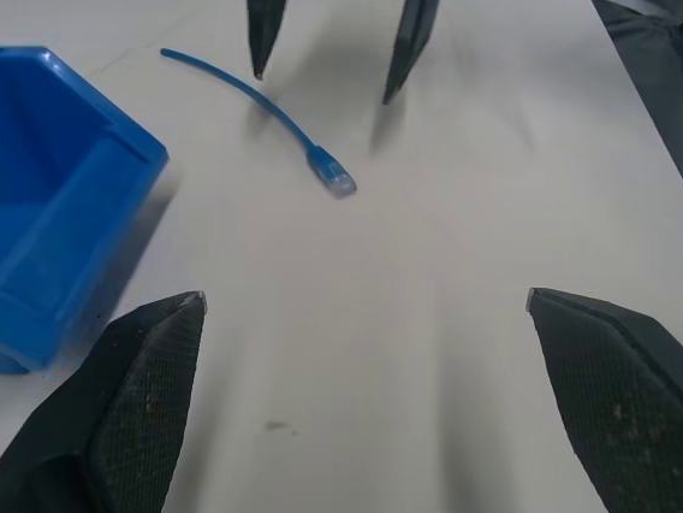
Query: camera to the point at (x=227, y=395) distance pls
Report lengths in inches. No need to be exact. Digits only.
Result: 6
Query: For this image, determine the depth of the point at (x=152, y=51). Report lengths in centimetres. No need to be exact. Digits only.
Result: 38
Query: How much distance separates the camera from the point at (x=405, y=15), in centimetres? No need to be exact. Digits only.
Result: 23
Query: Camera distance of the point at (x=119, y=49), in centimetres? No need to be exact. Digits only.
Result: 38
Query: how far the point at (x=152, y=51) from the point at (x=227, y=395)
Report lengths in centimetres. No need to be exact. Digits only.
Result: 32
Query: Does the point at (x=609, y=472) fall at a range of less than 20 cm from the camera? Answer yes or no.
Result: yes
